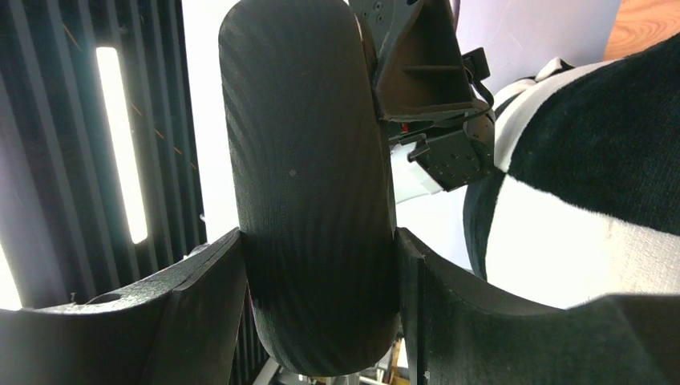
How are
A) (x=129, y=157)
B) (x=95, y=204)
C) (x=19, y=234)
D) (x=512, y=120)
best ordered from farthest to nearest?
(x=129, y=157) > (x=95, y=204) > (x=19, y=234) > (x=512, y=120)

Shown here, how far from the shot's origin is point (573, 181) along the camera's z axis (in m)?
0.214

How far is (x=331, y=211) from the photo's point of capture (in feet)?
0.392

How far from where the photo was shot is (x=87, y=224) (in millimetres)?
2436

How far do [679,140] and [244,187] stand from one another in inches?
8.09

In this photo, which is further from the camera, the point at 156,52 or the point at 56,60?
the point at 156,52

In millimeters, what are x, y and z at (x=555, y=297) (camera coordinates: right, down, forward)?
(145, 71, 226)

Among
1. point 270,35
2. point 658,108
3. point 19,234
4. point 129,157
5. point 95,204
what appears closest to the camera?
point 270,35

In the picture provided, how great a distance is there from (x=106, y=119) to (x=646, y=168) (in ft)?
9.628

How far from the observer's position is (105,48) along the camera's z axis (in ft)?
7.720

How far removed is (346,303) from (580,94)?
8.89 inches

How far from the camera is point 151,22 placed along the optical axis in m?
2.594

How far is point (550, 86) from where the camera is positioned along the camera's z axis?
1.006 feet

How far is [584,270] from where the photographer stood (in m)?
0.206

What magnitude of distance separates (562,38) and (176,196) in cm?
317.5

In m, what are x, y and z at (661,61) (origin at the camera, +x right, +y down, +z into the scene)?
(0.175, -0.069, 0.184)

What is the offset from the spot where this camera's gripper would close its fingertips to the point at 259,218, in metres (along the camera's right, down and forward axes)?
(-0.022, -0.009, -0.025)

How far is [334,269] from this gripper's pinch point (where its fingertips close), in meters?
0.030

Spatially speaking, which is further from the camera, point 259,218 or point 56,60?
point 56,60

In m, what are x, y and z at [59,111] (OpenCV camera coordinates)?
(-1.754, -0.501, 2.157)

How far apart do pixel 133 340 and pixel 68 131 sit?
279.0 cm

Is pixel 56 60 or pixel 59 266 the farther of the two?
pixel 59 266

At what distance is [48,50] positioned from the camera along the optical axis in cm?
205.3

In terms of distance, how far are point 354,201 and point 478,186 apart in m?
0.311

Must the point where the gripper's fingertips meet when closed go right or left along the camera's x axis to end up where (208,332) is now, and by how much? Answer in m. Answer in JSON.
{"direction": "left", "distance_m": 0.030}

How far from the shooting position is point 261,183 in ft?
0.396

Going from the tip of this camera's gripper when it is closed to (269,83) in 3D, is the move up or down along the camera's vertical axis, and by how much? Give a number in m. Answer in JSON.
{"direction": "up", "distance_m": 0.055}
